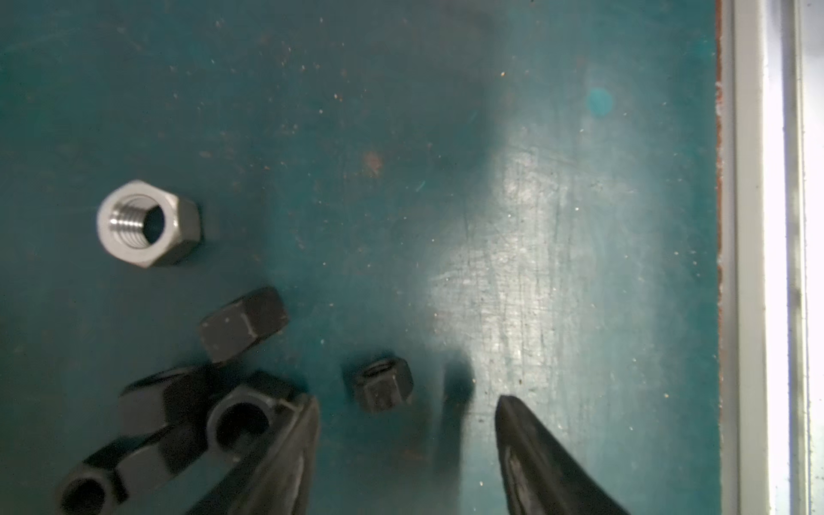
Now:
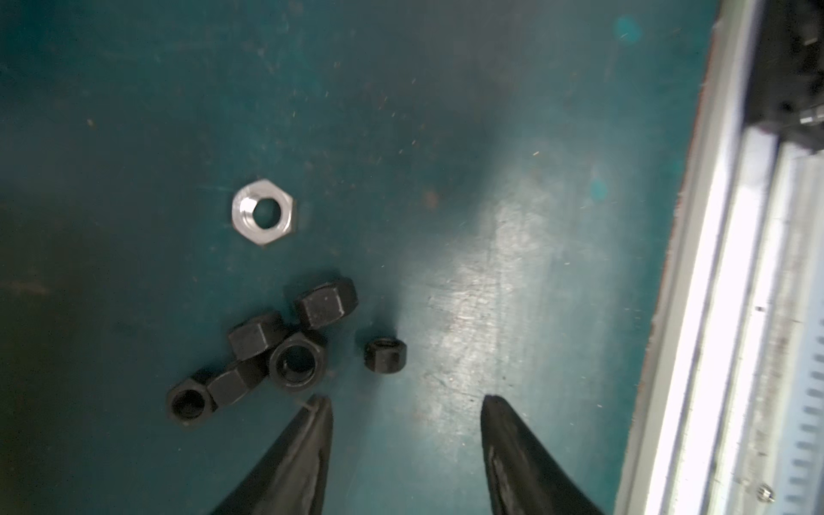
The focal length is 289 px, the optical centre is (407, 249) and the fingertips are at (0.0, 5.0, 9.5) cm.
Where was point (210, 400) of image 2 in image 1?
[113, 490]
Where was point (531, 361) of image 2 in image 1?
[554, 351]
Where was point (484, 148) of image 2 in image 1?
[430, 83]
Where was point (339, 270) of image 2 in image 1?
[267, 280]
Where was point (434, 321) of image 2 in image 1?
[408, 323]
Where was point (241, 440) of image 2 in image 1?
out of view
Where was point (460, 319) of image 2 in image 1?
[443, 313]
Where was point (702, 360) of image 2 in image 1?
[803, 303]
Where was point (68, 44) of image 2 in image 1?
out of view
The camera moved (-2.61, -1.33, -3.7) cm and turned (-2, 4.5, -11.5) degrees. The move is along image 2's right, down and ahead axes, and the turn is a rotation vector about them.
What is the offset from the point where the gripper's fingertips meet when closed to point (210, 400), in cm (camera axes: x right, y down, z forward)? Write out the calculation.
In image 1: (113, 490)
Lens distortion: small
Without the rotation = (113, 490) rotated by (2, -4.5, 11.5) degrees = (25, 426)
Parallax in x = 25 - 210 = -185 px
Pixels from centre = 25 - 407 = -382 px
Depth = (focal length * move right - pixels from centre * move ahead) / parallax = (289 * (-2.61) - (-382) * (-3.7)) / (-185) = (-754.29 - 1413.4) / (-185) = -2167.69 / (-185) = 11.7 cm
Right of the camera: about -8.0 cm
Down from the camera: about 5.7 cm
Offset = (right, down, depth) - fingertips = (-8.0, 5.7, 11.7) - (0.0, 5.0, 9.5) = (-8.0, 0.7, 2.2) cm
Would closing now pinch that exact spot? no
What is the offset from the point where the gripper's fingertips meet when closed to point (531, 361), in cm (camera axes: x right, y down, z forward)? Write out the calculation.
In image 1: (554, 351)
Lens distortion: small
Without the rotation = (554, 351) rotated by (2, -4.5, 11.5) degrees = (504, 360)
Parallax in x = 504 - 531 = -27 px
Pixels from centre = 504 - 407 = 97 px
Depth = (focal length * move right - pixels from centre * move ahead) / parallax = (289 * (-2.61) - 97 * (-3.7)) / (-27) = (-754.29 - (-358.9)) / (-27) = -395.39 / (-27) = 14.6 cm
Right of the camera: about 6.3 cm
Down from the camera: about 5.3 cm
Offset = (right, down, depth) - fingertips = (6.3, 5.3, 14.6) - (0.0, 5.0, 9.5) = (6.3, 0.3, 5.1) cm
Would closing now pinch that exact spot? no
